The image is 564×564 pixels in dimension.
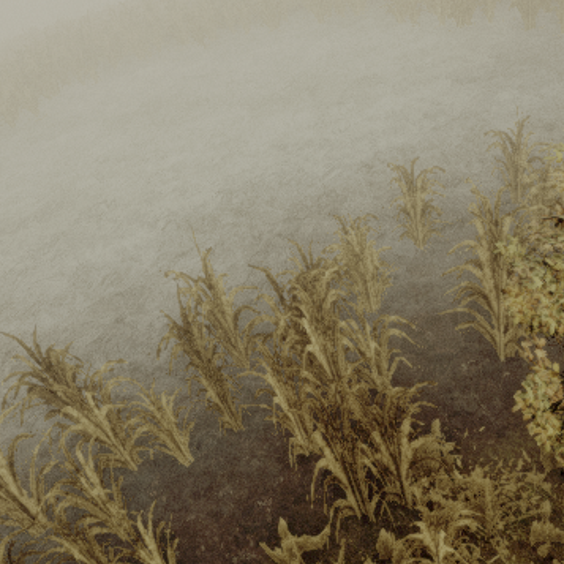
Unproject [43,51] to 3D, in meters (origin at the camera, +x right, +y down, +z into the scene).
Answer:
(-9.39, -9.06, 18.03)

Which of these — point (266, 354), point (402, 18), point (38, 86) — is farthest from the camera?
point (38, 86)

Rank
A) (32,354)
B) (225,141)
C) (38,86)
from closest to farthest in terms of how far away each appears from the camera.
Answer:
(32,354) < (225,141) < (38,86)

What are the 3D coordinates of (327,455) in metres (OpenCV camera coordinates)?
(0.34, 1.30, 4.26)

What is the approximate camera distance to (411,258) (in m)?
7.42

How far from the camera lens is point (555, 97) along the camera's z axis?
9.55 m

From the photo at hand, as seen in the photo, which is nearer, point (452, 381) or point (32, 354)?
point (32, 354)

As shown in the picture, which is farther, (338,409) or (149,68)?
(149,68)

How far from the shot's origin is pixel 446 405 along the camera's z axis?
574 cm

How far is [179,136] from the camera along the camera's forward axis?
12699 mm

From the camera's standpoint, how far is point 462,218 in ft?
25.5

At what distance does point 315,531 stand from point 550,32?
472 inches

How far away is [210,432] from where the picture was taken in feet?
20.3

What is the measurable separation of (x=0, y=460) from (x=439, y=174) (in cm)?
746

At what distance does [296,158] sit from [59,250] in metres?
5.23

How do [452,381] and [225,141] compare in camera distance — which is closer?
[452,381]

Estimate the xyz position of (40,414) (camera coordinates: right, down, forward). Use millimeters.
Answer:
(-3306, 1746, 7034)

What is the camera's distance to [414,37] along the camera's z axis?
13512mm

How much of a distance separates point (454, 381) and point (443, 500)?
1.65 m

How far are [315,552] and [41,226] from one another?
898 centimetres

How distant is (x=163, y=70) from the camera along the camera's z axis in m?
17.3

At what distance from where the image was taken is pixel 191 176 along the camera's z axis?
35.9ft

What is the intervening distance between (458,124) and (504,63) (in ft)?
8.86
